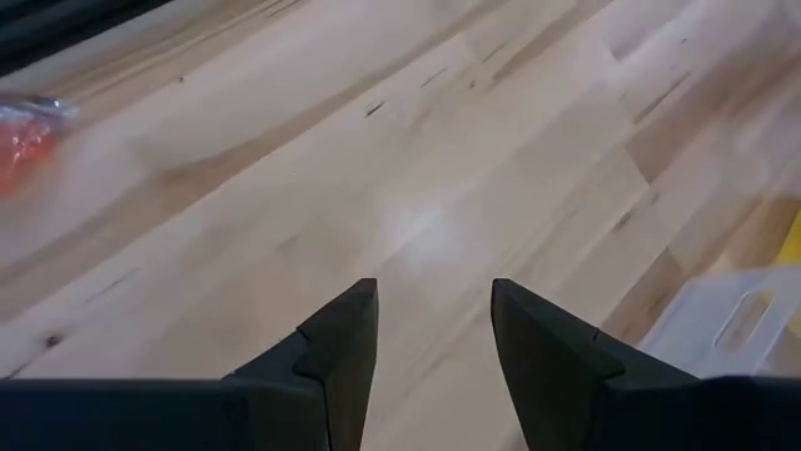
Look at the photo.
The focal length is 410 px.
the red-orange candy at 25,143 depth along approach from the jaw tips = 4 inches
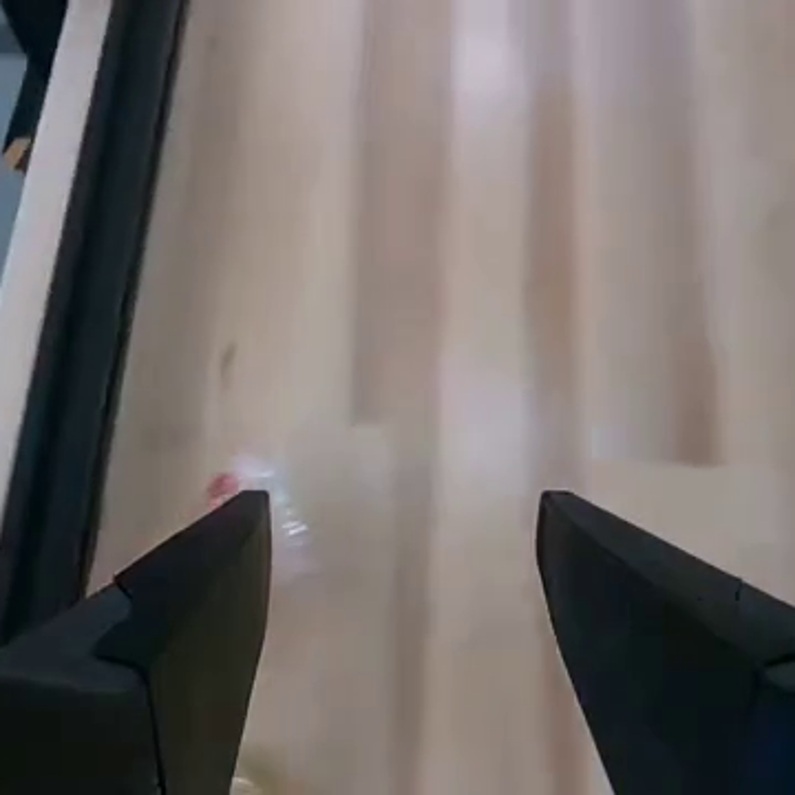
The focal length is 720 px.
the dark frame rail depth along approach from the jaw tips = 4 inches
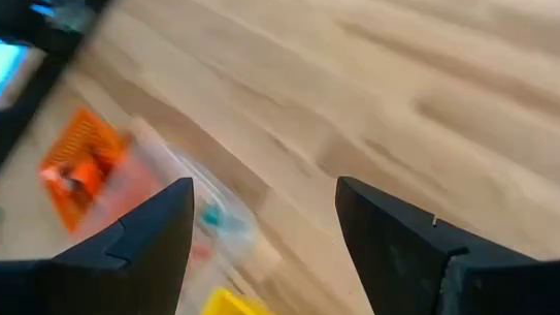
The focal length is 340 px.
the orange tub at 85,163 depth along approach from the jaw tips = 11 inches
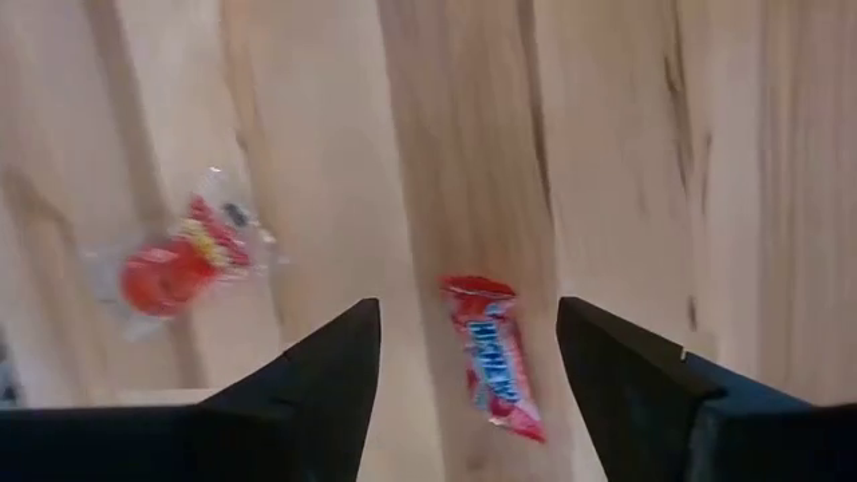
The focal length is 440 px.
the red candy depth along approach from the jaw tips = 1 inch
